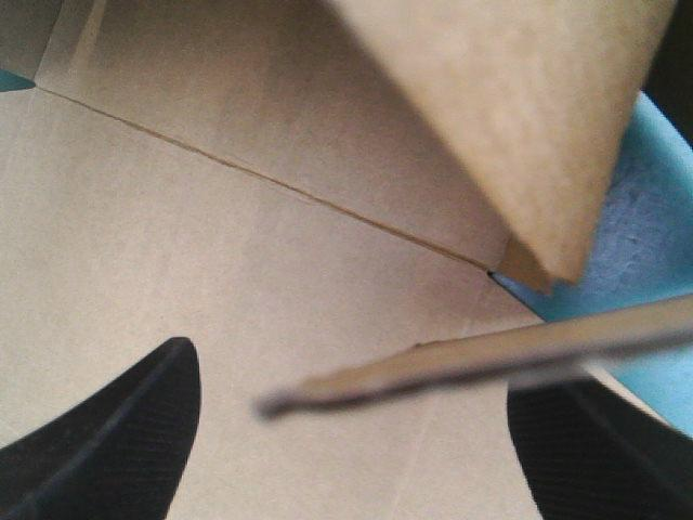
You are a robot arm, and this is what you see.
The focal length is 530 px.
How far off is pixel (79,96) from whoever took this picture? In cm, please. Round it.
Roughly 30 cm.
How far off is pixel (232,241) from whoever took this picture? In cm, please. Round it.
Roughly 26 cm.
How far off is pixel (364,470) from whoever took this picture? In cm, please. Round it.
Roughly 23 cm.
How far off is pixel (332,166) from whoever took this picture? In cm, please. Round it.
Roughly 24 cm.
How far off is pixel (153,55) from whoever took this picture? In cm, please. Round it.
Roughly 29 cm.
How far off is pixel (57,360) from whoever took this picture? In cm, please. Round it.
Roughly 29 cm.
